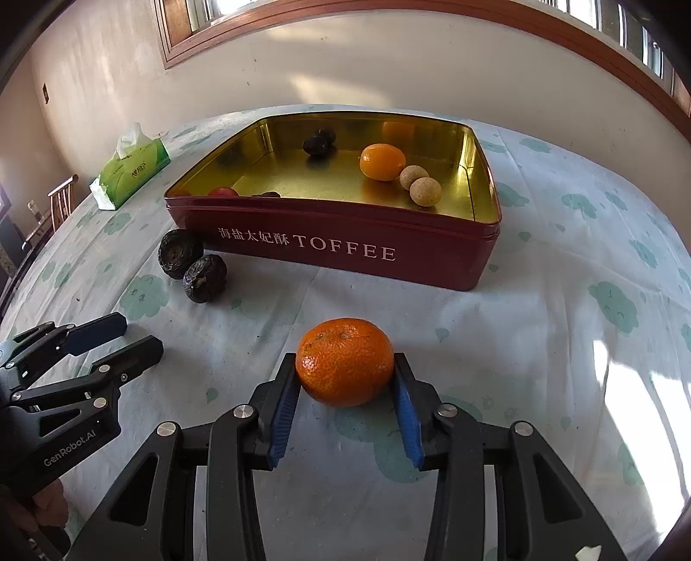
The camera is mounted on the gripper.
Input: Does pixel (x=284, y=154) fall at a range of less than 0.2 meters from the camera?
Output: No.
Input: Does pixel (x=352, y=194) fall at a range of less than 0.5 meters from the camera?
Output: Yes.
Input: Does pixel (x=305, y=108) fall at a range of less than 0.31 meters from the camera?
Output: No.
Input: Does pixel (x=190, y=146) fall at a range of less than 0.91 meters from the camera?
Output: Yes.
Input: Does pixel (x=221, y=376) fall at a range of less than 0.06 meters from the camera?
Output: No.
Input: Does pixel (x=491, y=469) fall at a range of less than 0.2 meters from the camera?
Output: Yes.
